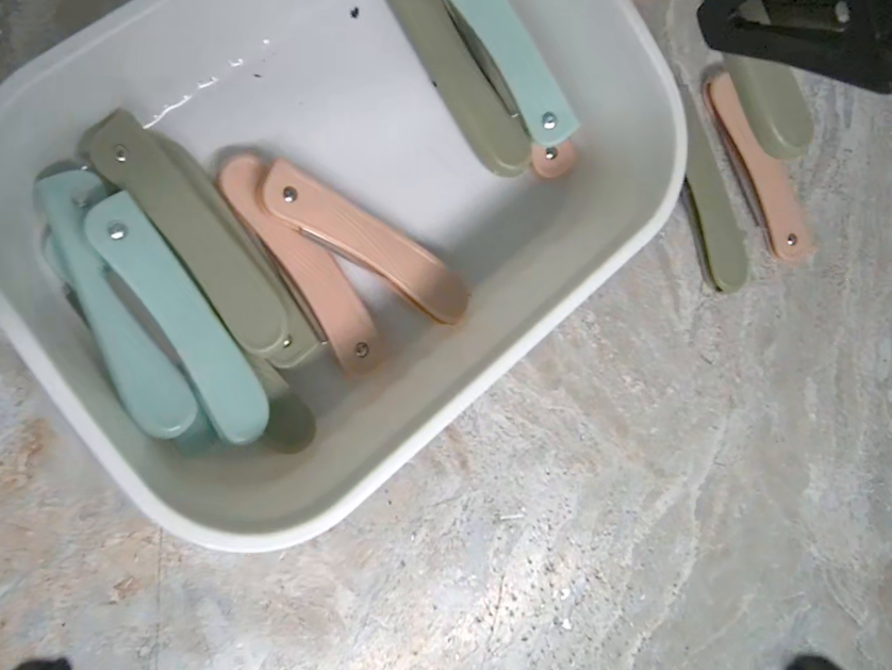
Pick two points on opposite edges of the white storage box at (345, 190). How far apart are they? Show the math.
True size ≈ 24.4 cm
Edges: (40, 381), (633, 10)
Size in the image = √((633 - 40)² + (381 - 10)²) = 699 px
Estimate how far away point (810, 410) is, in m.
0.38
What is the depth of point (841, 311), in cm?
38.7
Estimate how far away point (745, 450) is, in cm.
36.1
